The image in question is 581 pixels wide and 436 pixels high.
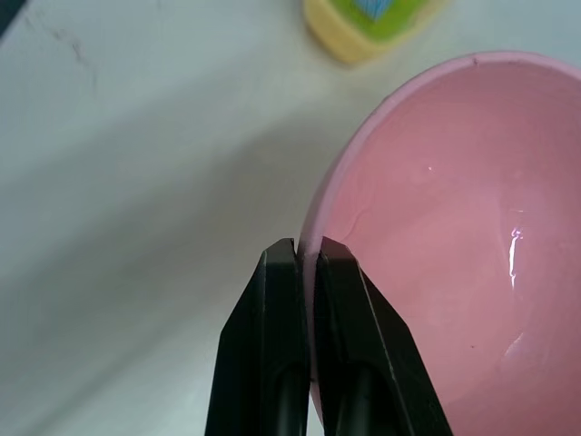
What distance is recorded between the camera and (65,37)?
0.193m

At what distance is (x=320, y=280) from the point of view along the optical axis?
0.243 feet

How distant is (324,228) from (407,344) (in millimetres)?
29

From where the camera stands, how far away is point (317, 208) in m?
0.082

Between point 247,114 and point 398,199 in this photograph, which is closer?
point 398,199

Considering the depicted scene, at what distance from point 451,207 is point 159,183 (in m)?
0.151

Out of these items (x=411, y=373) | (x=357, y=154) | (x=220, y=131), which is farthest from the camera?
(x=220, y=131)

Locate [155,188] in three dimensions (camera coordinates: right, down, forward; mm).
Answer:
(-73, -16, 201)

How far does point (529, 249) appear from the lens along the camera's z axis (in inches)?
5.99

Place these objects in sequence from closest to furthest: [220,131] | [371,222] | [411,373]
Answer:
[411,373] < [371,222] < [220,131]

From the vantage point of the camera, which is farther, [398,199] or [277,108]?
[277,108]

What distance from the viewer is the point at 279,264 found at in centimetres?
7.4

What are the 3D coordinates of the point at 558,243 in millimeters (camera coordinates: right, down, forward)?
(115, 11, 150)

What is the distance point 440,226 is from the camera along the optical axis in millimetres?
144

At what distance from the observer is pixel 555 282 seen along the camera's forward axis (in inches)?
5.98

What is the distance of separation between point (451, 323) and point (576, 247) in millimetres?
61

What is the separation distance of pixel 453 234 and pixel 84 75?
0.669ft

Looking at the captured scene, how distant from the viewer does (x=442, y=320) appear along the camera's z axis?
0.480 feet

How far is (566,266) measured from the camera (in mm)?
150

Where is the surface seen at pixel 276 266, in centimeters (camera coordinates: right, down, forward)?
(-0.2, 1.0, 7.4)

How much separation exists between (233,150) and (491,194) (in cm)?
13.7

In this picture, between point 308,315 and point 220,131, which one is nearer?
point 308,315
